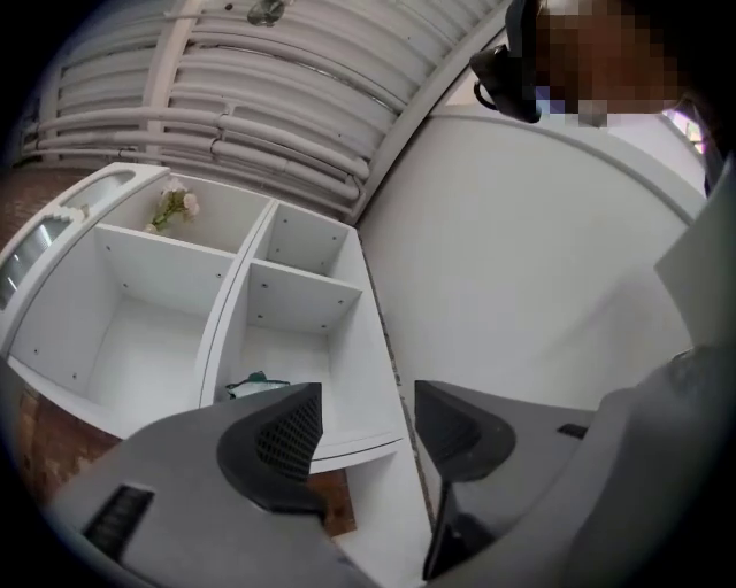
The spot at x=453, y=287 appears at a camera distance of 63.2 centimeters.
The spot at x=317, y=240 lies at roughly 64.1 centimeters from the camera.
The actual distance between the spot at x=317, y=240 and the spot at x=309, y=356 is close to 42.4 centimeters.
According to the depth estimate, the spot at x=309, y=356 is 50.1 centimeters from the camera.
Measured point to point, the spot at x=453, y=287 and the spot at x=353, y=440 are 59.9 centimeters apart.
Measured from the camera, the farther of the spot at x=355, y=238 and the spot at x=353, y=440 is the spot at x=355, y=238.
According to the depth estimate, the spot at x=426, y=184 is 88.4 centimeters from the camera.
